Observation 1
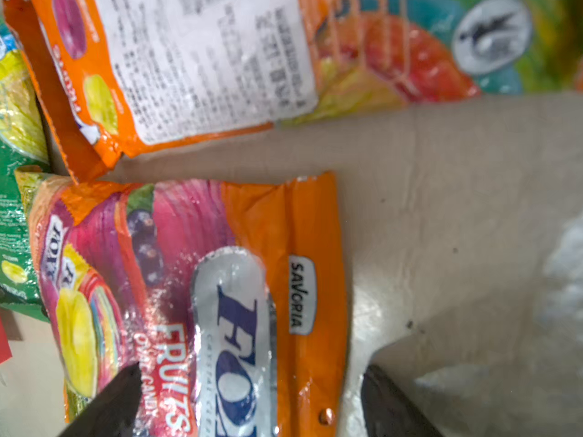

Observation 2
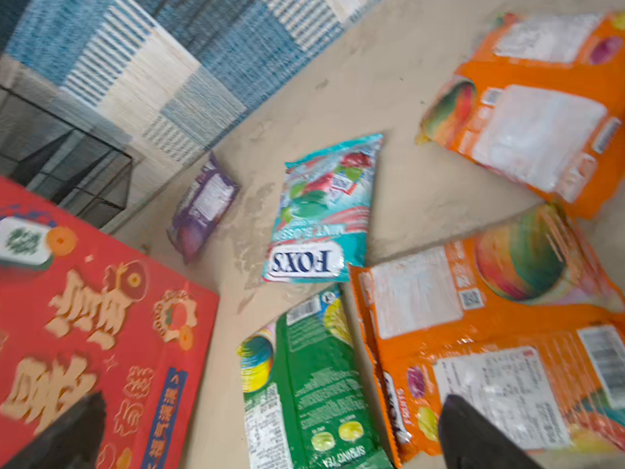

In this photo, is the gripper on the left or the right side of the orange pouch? left
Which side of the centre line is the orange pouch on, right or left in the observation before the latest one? left
